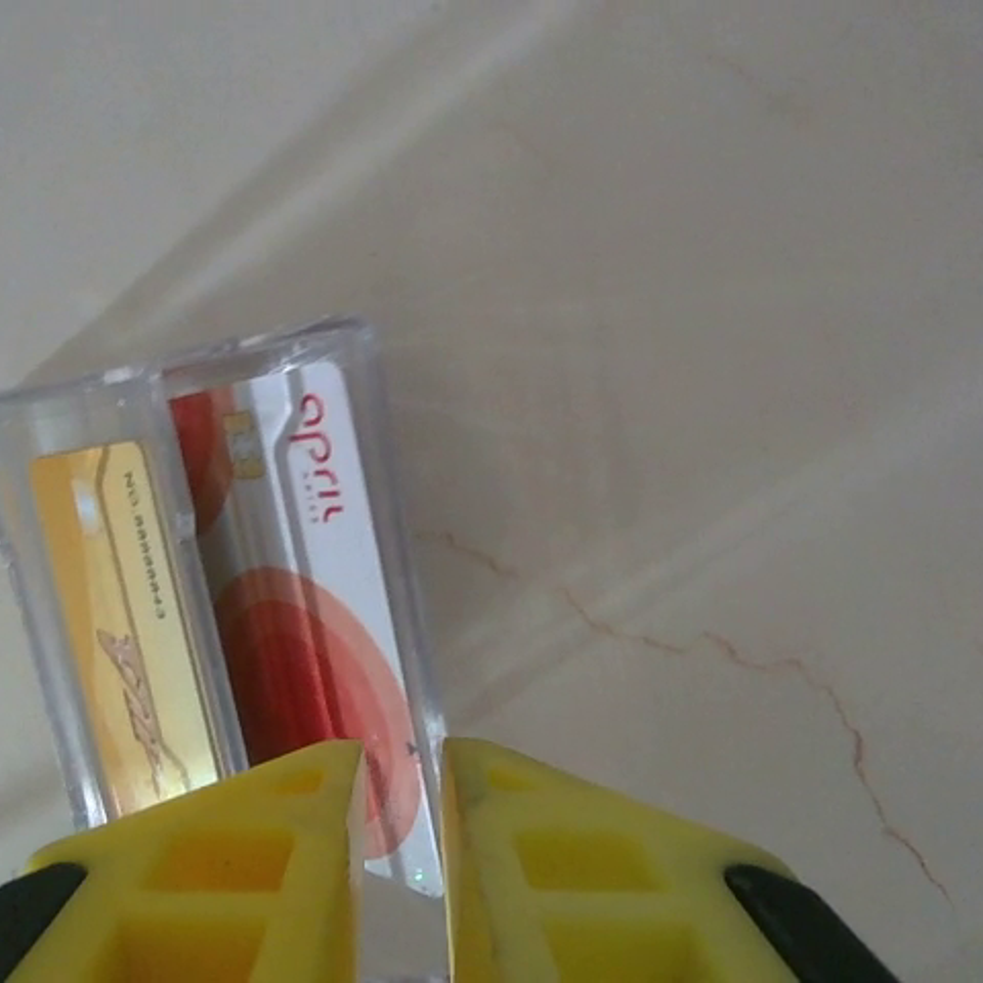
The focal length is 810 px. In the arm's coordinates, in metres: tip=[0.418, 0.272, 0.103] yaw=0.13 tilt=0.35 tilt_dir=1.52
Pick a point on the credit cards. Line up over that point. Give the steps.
Credit cards: at (297, 617)
Spot straight below the gripper: (391, 688)
Gap right in the image ≈ -0.014 m
Gap up in the image ≈ 0.008 m
Image right, in the arm's axes = (cos(yaw), sin(yaw)) = (cos(0.13), sin(0.13)) = (0.992, 0.130)
Image up, in the arm's axes = (-sin(yaw), cos(yaw)) = (-0.130, 0.992)
Move = gap right · image right + gap up · image up = -0.014 · (0.992, 0.130) + 0.008 · (-0.130, 0.992) = (-0.015, 0.006) m
New position = tip + move = (0.418, 0.272) + (-0.015, 0.006) = (0.403, 0.278) m
Length of the move = √((-0.015)² + 0.006²) = 0.016 m
Lined up already (within 0.02 m)? 0.016 < 0.02, so yes
